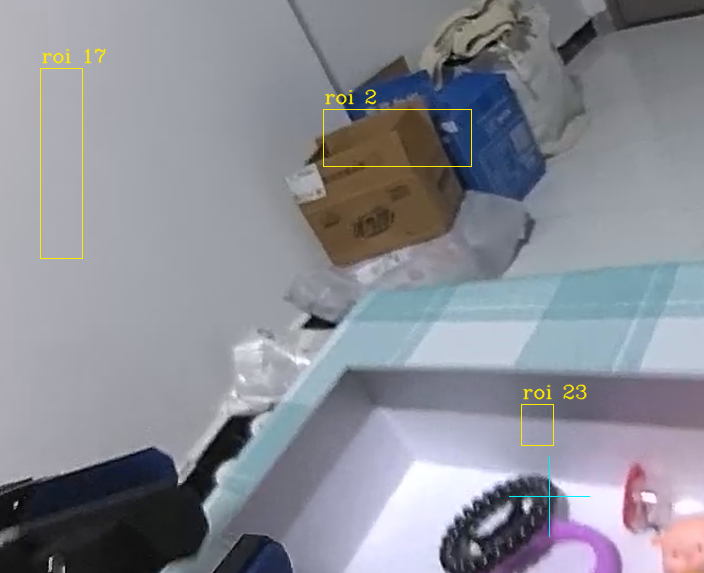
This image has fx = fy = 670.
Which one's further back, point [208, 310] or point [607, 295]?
Point [208, 310]
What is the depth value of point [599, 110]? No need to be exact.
173 cm
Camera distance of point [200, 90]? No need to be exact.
124 cm
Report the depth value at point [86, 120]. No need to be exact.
109 cm
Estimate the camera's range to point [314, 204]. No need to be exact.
128 cm
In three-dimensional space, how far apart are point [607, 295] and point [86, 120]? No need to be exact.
101 cm
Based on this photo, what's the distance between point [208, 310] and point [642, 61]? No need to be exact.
156 cm
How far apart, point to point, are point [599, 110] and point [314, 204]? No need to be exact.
93 cm
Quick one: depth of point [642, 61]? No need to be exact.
192 cm
